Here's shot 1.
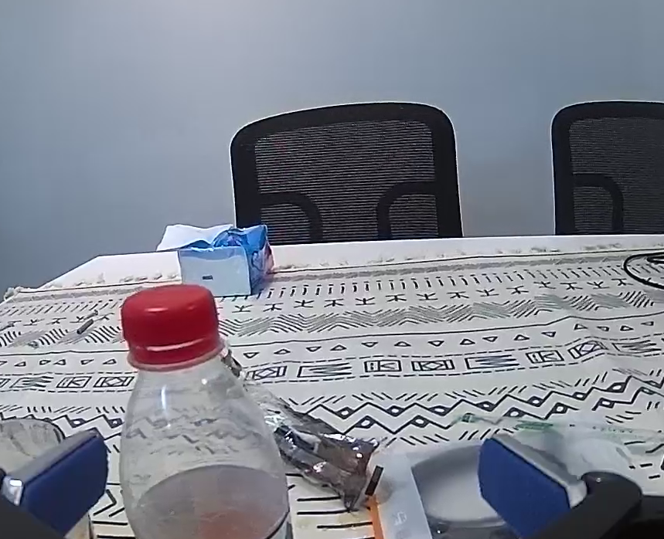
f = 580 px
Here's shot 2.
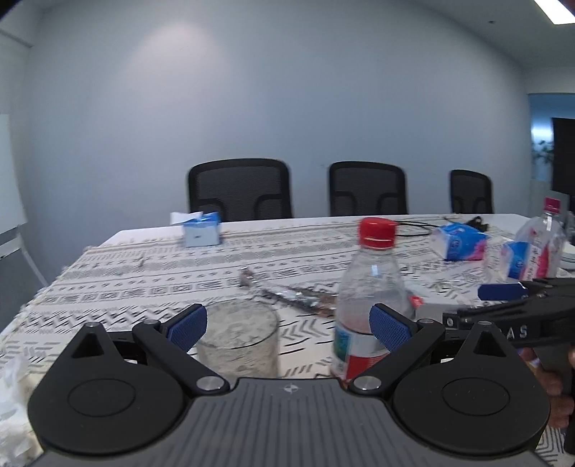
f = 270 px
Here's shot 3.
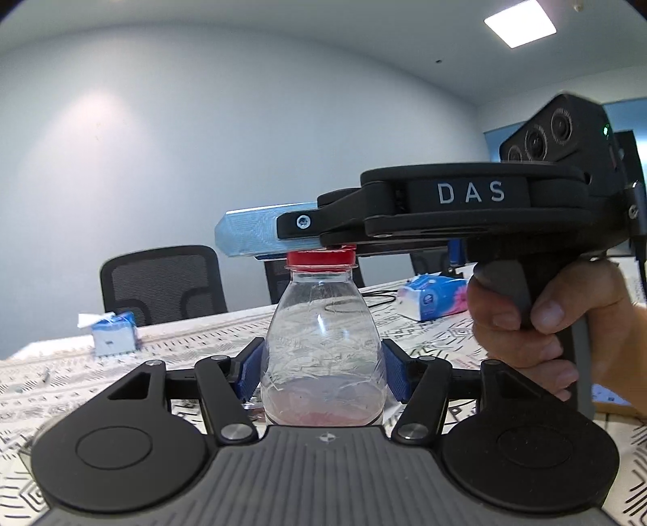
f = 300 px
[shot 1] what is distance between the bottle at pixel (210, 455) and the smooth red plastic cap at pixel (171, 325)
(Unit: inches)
1.9 inches
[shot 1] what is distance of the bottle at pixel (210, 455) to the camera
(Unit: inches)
7.4 inches
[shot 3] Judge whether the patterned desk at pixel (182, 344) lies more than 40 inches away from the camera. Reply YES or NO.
NO
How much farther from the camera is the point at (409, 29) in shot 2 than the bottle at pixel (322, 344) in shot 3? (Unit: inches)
61.1 inches
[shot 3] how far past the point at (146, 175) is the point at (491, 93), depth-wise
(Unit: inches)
56.8 inches
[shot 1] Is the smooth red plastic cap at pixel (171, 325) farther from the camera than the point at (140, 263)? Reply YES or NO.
NO
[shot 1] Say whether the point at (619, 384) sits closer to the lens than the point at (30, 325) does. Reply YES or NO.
YES
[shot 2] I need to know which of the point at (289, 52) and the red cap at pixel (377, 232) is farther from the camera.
the point at (289, 52)
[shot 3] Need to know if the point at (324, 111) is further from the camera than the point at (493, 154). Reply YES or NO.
NO
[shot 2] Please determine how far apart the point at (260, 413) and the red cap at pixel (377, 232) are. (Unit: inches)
7.3 inches
